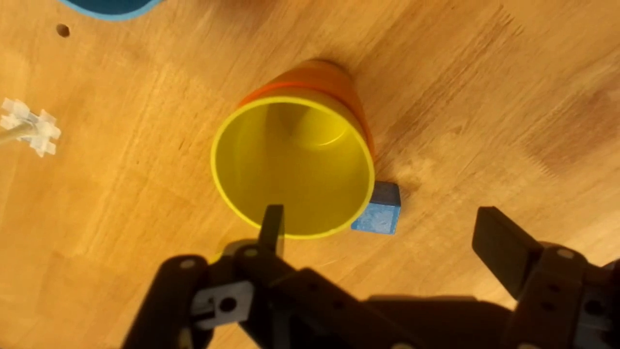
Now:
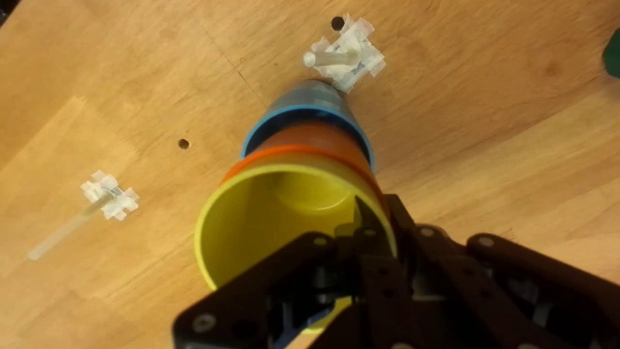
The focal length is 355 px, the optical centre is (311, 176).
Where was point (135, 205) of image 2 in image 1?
[58, 130]
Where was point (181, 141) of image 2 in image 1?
[60, 28]
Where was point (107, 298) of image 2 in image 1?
[88, 252]
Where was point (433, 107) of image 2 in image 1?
out of view
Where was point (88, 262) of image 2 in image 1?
[52, 215]
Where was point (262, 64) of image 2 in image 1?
out of view
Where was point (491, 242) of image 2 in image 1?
on the gripper
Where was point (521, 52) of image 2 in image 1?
out of view
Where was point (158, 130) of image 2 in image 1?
[31, 21]
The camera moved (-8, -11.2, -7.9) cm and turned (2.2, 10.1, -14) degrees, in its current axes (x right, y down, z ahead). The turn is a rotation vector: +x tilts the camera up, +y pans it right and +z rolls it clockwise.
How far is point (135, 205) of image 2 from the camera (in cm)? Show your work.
Match in image 1: (58, 130)
Lens distortion: small
Without the rotation = (58, 130) rotated by (-2.2, -10.1, 14) degrees = (-26, 61)
Shift in x = -26 - 135 = -161 px
Pixels from centre = -26 - 311 = -337 px
Depth = (focal length × move right - pixels from centre × move ahead) / shift = (355 × (-8) - (-337) × (-7.9)) / (-161) = (-2840 - 2662.3) / (-161) = -5502.3 / (-161) = 34.2 cm
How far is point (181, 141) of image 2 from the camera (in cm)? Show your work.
Match in image 1: (60, 28)
Lens distortion: small
Without the rotation = (60, 28) rotated by (-2.2, -10.1, 14) degrees = (10, -48)
Shift in y = -48 - 141 = -189 px
Pixels from centre = -48 - 176 = -224 px
Depth = (focal length × move down - pixels from centre × move ahead) / shift = (355 × (-11.2) - (-224) × (-7.9)) / (-189) = (-3976 - 1769.6) / (-189) = -5745.6 / (-189) = 30.4 cm
